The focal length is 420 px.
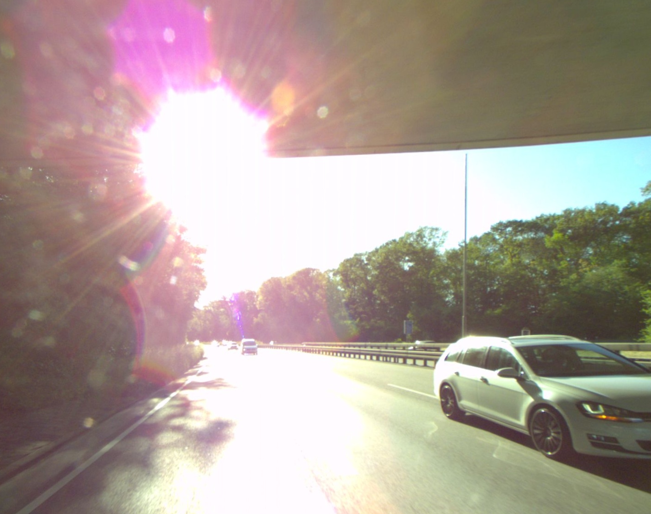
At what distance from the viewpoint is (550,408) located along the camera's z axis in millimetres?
6740

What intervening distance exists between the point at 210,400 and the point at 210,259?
3365 centimetres

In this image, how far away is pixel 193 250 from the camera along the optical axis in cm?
3958

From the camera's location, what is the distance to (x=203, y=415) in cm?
870

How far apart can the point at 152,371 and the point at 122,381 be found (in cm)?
186

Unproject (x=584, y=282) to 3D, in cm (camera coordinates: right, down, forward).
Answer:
(3824, 487, 7341)

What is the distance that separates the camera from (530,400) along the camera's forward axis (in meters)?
6.94

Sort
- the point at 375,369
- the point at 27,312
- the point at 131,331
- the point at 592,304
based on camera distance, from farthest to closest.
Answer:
the point at 592,304, the point at 131,331, the point at 375,369, the point at 27,312

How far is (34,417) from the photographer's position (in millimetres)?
7717

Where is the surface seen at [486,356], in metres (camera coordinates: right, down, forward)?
(3.28, 2.17, 9.40)

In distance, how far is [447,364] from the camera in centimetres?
826

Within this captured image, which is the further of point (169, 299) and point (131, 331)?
point (169, 299)

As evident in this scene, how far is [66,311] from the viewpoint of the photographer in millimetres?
15079

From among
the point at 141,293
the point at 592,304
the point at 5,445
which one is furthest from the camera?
the point at 592,304

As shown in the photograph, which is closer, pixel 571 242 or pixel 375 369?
pixel 375 369

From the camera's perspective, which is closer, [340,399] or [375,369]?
[340,399]

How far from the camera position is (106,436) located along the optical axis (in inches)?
258

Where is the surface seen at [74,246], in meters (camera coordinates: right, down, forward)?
(-10.13, -0.55, 15.71)

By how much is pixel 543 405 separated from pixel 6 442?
850cm

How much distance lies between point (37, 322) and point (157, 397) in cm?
561

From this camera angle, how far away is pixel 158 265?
29.4 m

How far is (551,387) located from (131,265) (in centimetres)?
2650

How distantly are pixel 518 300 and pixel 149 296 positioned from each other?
7191 centimetres
